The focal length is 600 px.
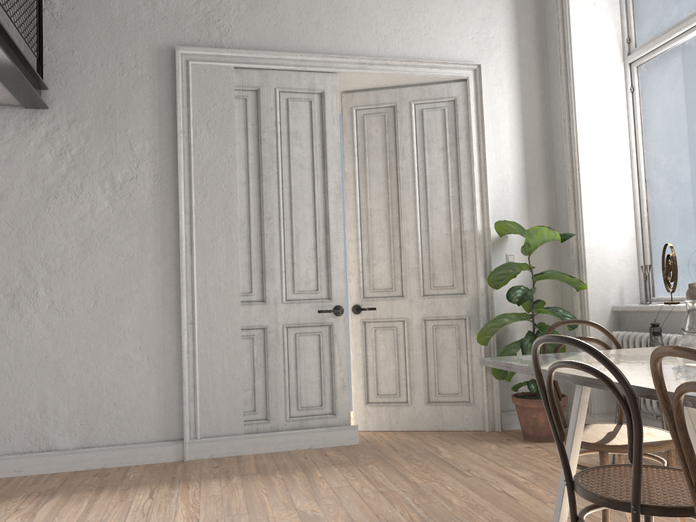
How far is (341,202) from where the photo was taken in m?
4.59

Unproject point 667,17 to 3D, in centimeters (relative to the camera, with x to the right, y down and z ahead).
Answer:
(234, -182, 440)

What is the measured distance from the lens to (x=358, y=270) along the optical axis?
195 inches

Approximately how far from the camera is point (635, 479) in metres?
1.64

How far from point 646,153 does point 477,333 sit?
6.23 feet

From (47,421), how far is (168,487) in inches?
42.7

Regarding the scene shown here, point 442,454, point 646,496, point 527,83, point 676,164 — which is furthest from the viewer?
point 527,83

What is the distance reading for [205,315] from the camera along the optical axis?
4282 mm

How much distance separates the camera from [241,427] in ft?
14.1

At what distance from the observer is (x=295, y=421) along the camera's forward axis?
439 cm

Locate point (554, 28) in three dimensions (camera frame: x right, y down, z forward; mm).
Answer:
(1688, -1936, 4916)

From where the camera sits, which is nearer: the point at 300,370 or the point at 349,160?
the point at 300,370

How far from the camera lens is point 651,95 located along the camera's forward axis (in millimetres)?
4580

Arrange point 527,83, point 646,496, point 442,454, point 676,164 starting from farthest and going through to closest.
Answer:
point 527,83 → point 676,164 → point 442,454 → point 646,496

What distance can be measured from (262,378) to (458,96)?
8.91ft

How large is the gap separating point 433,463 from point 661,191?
2644 mm

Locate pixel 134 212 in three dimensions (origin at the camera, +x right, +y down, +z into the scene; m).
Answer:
(-1.50, -0.38, 4.22)

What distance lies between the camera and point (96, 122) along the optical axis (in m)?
4.21

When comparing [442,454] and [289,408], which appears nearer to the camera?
[442,454]

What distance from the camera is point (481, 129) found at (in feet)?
15.9

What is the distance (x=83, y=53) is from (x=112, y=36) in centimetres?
24

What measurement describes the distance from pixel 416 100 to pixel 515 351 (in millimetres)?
2157

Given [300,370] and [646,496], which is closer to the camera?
[646,496]
